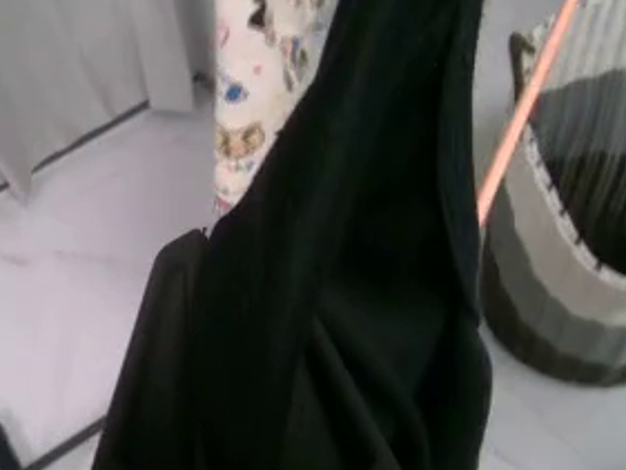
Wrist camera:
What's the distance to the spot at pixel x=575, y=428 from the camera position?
About 1.210 metres.
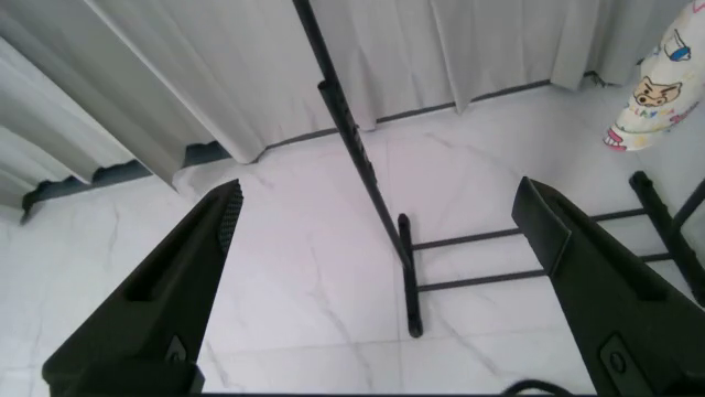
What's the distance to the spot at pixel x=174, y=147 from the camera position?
About 1.691 metres.
